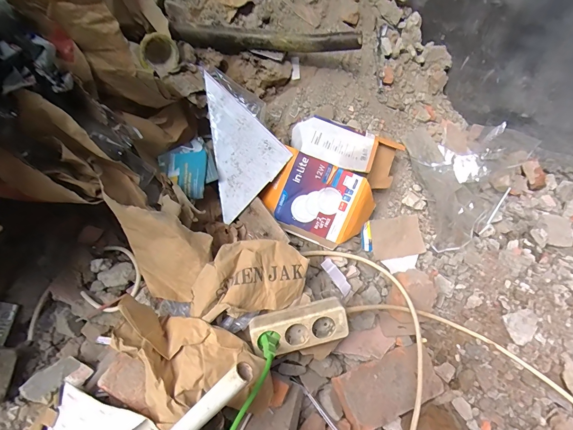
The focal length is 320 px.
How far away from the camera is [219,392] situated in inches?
14.64

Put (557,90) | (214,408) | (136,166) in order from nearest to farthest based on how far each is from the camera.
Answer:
1. (214,408)
2. (136,166)
3. (557,90)

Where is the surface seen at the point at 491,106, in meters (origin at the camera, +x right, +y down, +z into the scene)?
(0.655, -0.348, 1.020)

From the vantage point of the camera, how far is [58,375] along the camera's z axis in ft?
1.815

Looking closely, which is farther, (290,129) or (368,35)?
(368,35)

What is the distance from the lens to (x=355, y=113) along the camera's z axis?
762 mm

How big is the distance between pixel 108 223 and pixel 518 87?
1191mm

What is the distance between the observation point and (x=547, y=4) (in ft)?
2.720

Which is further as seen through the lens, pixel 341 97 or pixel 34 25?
pixel 341 97

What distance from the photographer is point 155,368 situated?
451 mm

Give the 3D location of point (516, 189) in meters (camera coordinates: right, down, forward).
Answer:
(0.655, -0.072, 0.907)

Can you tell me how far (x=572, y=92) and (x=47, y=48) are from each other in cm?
127.2

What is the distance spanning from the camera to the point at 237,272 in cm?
52.8

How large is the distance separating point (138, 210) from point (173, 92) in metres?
0.229

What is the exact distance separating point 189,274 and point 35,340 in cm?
33.6

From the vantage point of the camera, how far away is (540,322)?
621 millimetres

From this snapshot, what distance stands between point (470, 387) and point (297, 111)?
2.195ft

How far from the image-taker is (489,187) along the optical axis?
88.5 cm

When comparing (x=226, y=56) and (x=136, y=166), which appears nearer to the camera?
(x=136, y=166)

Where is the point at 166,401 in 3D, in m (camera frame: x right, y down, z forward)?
(-0.166, 0.258, 0.442)

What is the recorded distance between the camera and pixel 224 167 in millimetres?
639

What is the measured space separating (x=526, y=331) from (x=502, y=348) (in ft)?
0.179

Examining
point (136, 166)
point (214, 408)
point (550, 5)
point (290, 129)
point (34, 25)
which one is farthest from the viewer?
point (550, 5)
